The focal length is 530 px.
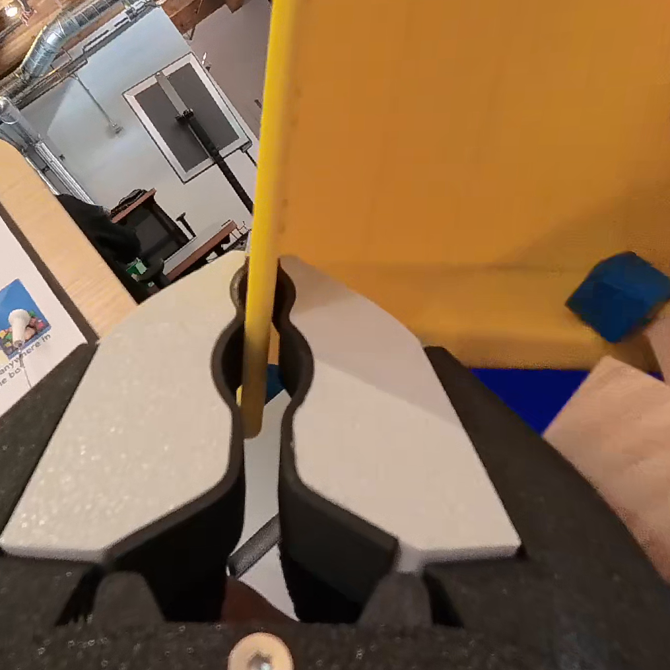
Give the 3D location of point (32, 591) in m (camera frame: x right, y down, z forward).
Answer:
(-0.034, 0.028, 0.057)

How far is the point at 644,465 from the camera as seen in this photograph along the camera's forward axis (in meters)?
0.131

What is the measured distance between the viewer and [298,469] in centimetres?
7.4

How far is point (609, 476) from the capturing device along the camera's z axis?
13.4 cm

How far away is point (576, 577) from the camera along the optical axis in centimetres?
6.6

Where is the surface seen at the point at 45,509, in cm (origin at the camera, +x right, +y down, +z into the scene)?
(-3.7, 2.2, 6.5)

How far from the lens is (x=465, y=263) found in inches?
8.24

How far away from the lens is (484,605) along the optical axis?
0.204ft

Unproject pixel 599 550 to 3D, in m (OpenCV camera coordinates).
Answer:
(0.030, 0.025, 0.070)

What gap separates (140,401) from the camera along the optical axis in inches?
3.20

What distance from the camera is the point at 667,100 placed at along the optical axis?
0.633ft

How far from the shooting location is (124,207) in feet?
10.588
